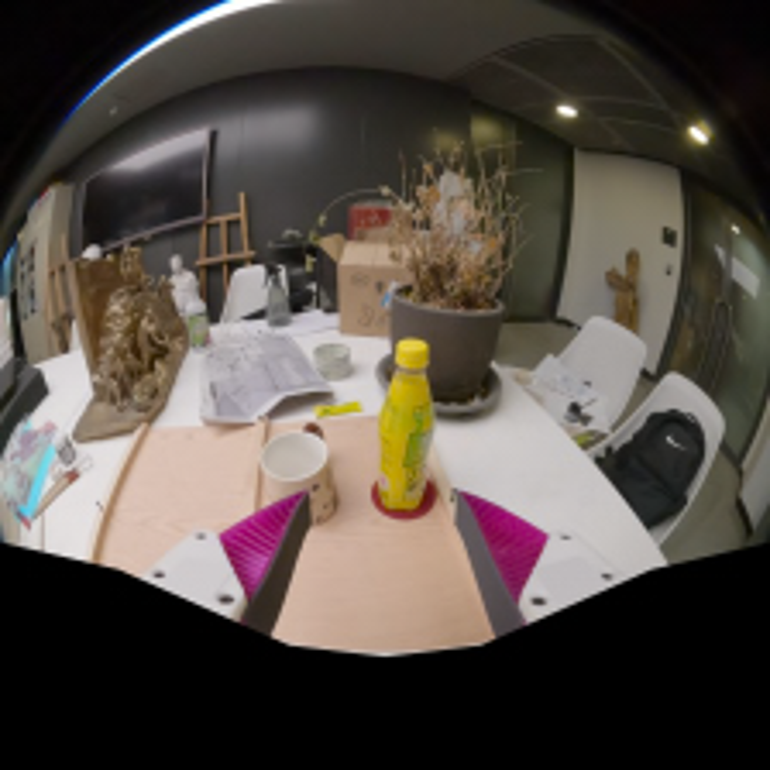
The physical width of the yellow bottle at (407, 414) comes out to 5.4 centimeters.
